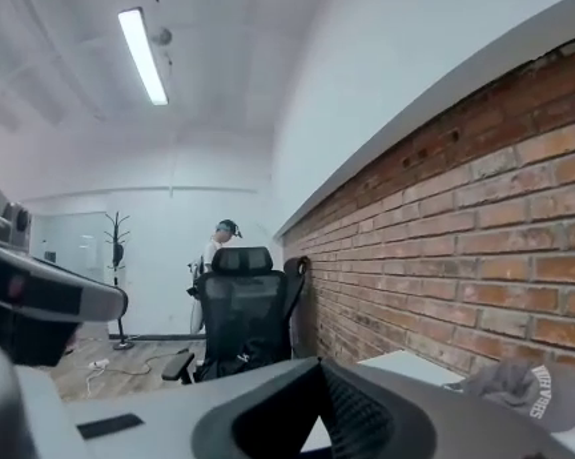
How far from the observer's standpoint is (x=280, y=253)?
9.751ft

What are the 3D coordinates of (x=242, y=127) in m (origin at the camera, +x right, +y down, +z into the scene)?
(-0.740, -1.652, 3.165)

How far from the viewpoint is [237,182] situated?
3.101 m

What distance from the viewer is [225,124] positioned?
10.159 ft

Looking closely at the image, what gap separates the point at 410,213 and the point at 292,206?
44.70 inches

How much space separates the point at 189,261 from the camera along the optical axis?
2.795 m

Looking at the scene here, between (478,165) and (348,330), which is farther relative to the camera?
(348,330)

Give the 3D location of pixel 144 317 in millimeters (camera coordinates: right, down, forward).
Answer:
(-2138, 1187, 2518)

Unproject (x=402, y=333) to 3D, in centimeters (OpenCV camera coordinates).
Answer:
(37.9, 34.1, 53.9)

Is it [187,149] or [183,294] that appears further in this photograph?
[187,149]

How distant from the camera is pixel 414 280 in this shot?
1.718 ft

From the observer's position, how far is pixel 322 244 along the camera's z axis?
133.6 cm

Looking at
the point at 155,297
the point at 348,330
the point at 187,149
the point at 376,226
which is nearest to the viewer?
the point at 376,226

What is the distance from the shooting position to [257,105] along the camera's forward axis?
2.675m

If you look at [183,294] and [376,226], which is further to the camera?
[183,294]

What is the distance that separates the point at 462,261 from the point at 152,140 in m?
3.947

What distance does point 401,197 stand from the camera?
616 mm

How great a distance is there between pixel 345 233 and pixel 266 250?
51.3cm

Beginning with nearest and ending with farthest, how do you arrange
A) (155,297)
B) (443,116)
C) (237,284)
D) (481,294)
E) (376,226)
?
(481,294) → (443,116) → (376,226) → (237,284) → (155,297)

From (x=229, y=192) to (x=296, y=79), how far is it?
1.809 m

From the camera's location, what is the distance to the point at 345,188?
3.387 feet

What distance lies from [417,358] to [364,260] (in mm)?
459

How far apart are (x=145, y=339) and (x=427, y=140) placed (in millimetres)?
3599
